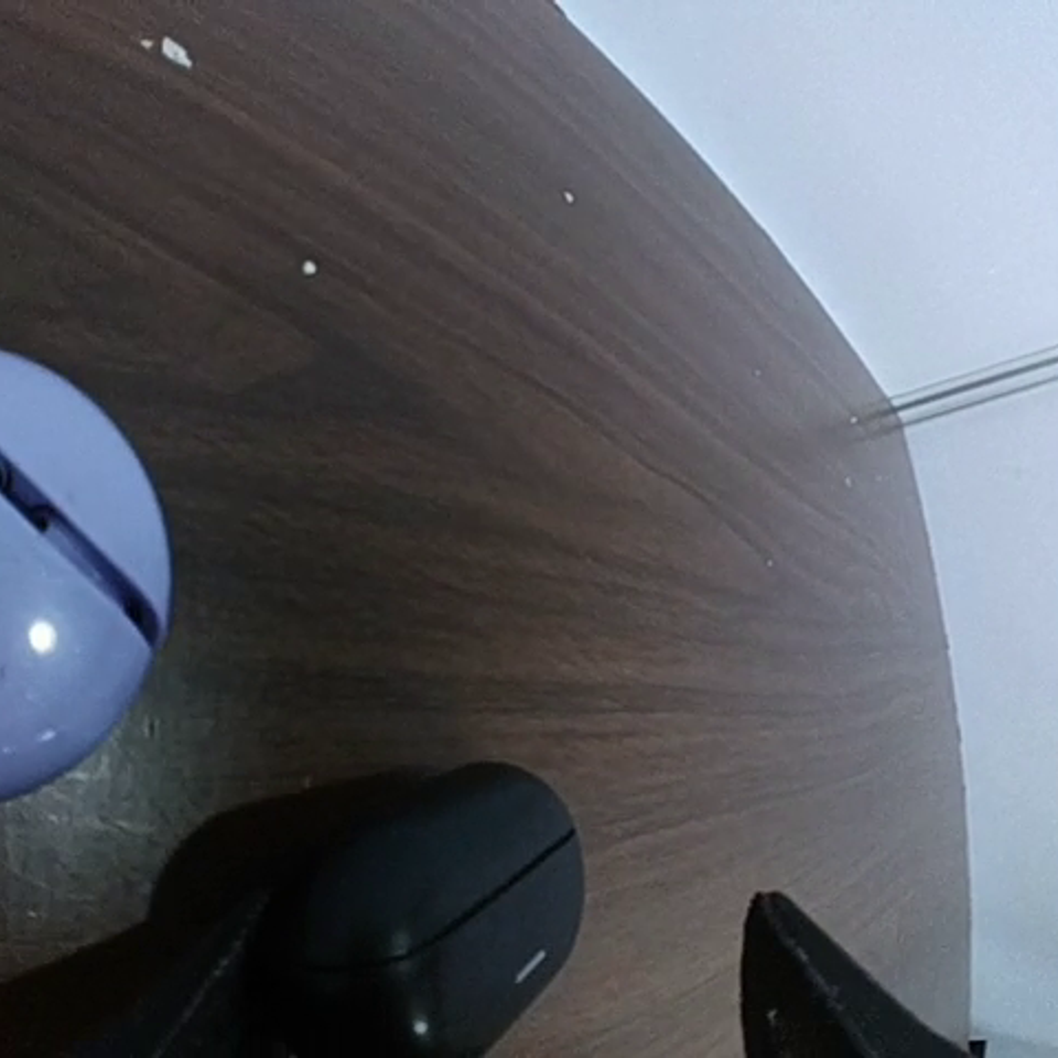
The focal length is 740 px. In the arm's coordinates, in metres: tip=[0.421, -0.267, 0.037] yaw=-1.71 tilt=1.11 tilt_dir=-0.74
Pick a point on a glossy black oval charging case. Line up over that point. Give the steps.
Glossy black oval charging case: pixel (426, 931)
Where the gripper would land: (511, 935)
Gap right in the image ≈ -0.015 m
Gap up in the image ≈ 0.001 m
Image right, in the arm's axes = (cos(yaw), sin(yaw)) = (cos(-1.71), sin(-1.71)) = (-0.139, -0.990)
Image up, in the arm's axes = (-sin(yaw), cos(yaw)) = (0.990, -0.139)
Move = gap right × image right + gap up × image up = -0.015 × (-0.139, -0.990) + 0.001 × (0.990, -0.139) = (0.003, 0.015) m
Target = tip + move = (0.421, -0.267) + (0.003, 0.015) = (0.424, -0.252) m
Distance to move = √(0.003² + 0.015²) = 0.015 m
Lined up before moving (within 0.02 m)? 0.015 < 0.02, so yes
